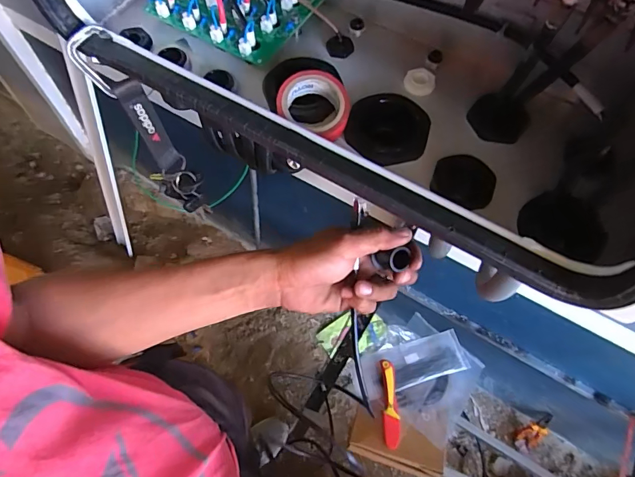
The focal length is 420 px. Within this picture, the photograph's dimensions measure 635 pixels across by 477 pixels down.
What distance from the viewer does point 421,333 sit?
109.6 cm

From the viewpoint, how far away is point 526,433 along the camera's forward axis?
141.7 centimetres

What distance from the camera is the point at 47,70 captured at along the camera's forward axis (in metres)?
1.389

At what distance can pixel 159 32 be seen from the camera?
35.1cm

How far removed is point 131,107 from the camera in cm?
33.9

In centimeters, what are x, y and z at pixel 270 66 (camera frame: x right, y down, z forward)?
(-3.7, -13.5, 32.8)

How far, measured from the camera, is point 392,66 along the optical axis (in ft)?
1.117

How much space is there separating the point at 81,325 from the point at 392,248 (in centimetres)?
29.7

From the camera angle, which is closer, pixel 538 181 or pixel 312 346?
pixel 538 181

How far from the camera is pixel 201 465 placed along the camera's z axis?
0.358 m

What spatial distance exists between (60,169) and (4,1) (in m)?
0.758

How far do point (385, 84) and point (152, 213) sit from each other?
64.64 inches

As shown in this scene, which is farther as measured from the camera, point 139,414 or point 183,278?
point 183,278

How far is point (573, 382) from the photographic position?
1.068 metres

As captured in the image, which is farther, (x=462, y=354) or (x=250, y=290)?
(x=462, y=354)

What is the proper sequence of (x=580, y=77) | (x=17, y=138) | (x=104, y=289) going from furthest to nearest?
(x=17, y=138) > (x=104, y=289) > (x=580, y=77)

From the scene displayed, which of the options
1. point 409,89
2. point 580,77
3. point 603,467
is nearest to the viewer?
point 580,77

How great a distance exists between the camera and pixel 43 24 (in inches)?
46.62

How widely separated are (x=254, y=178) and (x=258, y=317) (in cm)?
63.8

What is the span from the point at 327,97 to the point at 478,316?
0.917 metres

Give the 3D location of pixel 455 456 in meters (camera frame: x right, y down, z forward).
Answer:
(0.470, 0.743, 1.417)

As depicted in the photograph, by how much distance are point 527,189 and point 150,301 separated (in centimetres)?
33.6

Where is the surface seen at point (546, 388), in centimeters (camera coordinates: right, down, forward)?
(65.2, 42.4, 118.1)
